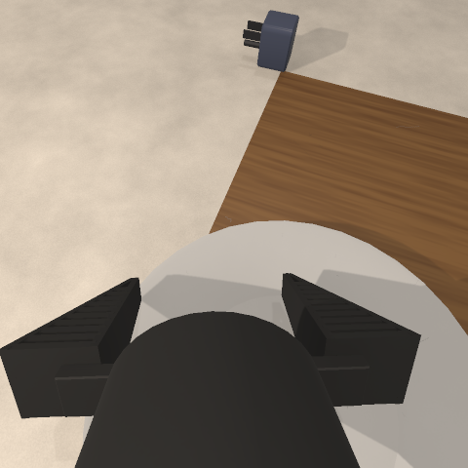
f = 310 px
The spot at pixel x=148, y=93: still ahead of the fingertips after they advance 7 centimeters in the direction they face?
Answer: Yes
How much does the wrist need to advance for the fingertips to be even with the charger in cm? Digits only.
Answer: 14.0
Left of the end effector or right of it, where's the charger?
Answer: right
